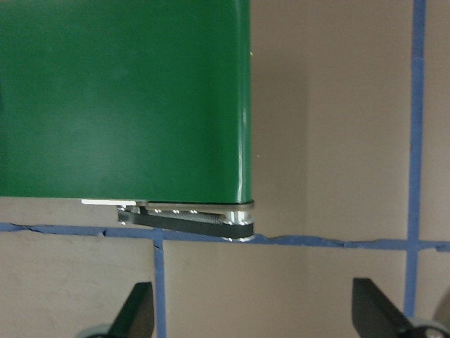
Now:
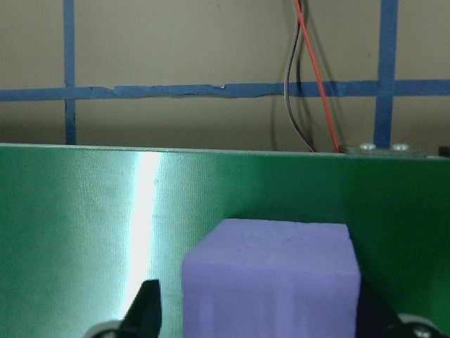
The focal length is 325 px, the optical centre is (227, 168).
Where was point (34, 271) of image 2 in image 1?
out of view
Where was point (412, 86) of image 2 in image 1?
out of view
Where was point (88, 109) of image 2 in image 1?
out of view
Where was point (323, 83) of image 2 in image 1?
out of view
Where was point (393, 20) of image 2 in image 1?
out of view
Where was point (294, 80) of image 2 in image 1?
out of view
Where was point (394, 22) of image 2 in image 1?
out of view
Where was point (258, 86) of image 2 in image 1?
out of view
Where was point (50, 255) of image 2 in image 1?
out of view
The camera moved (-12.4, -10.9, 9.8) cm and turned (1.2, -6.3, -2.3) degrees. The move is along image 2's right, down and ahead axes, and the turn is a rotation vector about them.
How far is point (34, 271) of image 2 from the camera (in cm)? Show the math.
In image 1: out of view, so can't triangulate
Estimated depth ~ 20.0 cm
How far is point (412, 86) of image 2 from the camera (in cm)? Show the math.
In image 1: out of view, so can't triangulate
Estimated depth ~ 20.4 cm
